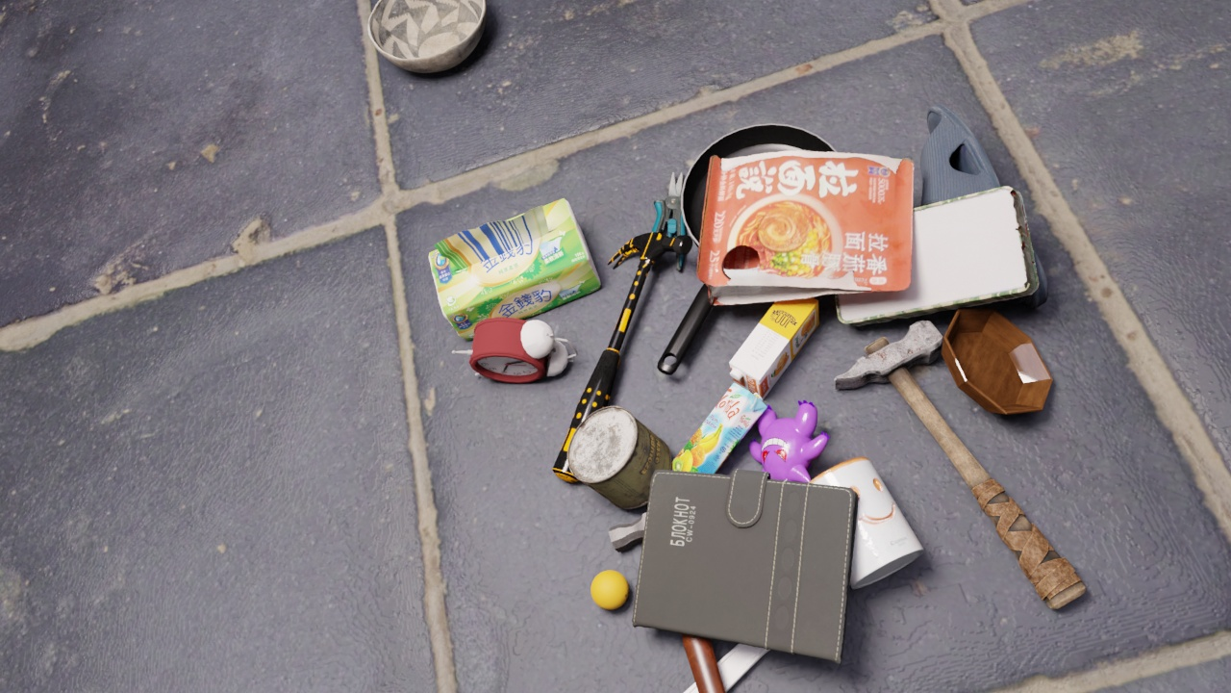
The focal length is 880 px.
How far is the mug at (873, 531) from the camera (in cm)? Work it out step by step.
Opposite edges: (844, 461), (890, 575)
Physical span: about 12.3 cm
Apparent span = sqrt((890 - 844)^2 + (575 - 461)^2) = 123 px
Distance from the camera = focal length * physical span / apparent span = 880 * 12.3 / 123 = 88.0 cm
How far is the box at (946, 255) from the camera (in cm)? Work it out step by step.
Opposite edges: (837, 296), (1035, 261)
Physical span: about 21.8 cm
Apparent span = sqrt((1035 - 837)^2 + (296 - 261)^2) = 201 px
Distance from the camera = focal length * physical span / apparent span = 880 * 21.8 / 201 = 95.4 cm
